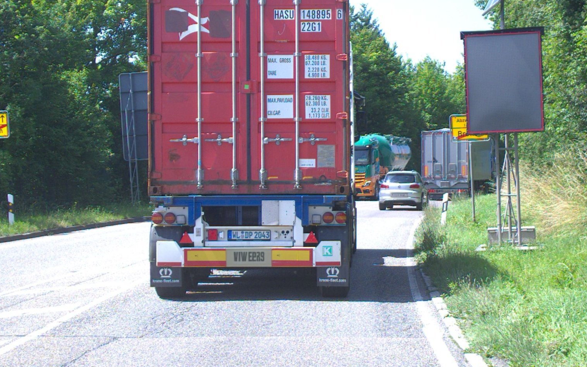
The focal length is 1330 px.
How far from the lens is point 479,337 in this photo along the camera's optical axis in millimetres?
12209

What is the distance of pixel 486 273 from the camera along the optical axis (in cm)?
1725

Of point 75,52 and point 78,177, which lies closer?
point 75,52

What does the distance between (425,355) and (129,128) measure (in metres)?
45.9

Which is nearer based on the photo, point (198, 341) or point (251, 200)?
point (198, 341)

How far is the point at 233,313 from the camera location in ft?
48.6

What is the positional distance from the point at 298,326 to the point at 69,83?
34.9m

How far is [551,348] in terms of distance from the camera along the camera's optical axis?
425 inches

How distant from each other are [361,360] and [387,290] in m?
6.88

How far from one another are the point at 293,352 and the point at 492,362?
1699 mm

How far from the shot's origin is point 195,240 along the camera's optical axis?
15596mm

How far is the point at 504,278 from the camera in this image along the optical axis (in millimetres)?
16159

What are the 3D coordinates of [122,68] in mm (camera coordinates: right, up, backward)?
(-7385, 4934, -57464)

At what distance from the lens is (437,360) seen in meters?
10.9

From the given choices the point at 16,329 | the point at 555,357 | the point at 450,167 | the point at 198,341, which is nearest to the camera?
the point at 555,357

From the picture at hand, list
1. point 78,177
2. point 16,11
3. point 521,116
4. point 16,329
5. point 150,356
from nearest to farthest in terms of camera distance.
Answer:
point 150,356, point 16,329, point 521,116, point 16,11, point 78,177

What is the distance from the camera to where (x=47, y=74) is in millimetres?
46350

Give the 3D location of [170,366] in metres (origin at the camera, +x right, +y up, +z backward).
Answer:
(-0.98, -1.44, -10.57)

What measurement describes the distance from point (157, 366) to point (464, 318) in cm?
429

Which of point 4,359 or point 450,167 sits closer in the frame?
point 4,359

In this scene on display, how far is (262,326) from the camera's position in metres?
13.4

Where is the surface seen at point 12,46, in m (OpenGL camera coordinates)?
(-9.23, 4.47, -43.82)

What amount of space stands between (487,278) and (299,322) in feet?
12.8
